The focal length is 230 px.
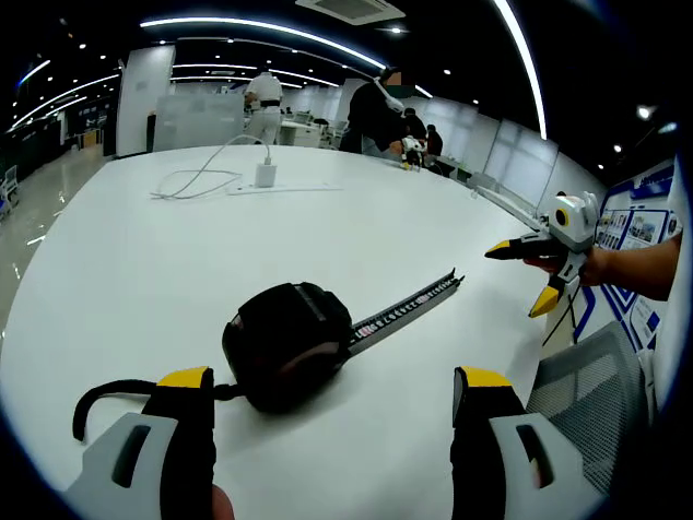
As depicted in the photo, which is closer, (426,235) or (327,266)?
(327,266)

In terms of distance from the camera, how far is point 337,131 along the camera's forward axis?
479.1cm

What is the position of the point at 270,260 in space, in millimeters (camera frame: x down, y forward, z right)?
(0, 280, -95)

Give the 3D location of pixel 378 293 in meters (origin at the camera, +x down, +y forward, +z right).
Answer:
(0.041, 0.283, 0.040)

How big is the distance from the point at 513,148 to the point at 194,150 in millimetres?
5612

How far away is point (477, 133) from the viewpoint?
423.7cm

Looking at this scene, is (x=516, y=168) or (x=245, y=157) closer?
(x=245, y=157)

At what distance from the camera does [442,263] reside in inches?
15.58

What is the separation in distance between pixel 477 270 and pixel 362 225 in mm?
253

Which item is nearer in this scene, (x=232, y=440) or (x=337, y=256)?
(x=232, y=440)

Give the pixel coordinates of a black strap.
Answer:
(93,393)

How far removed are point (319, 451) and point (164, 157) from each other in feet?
2.961

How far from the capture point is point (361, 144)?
4.473 ft

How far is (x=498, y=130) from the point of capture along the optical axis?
12.503ft

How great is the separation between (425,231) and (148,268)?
523mm

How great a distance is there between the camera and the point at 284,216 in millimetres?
383

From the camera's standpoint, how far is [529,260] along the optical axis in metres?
0.267

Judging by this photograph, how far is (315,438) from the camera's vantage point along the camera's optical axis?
0.128 meters
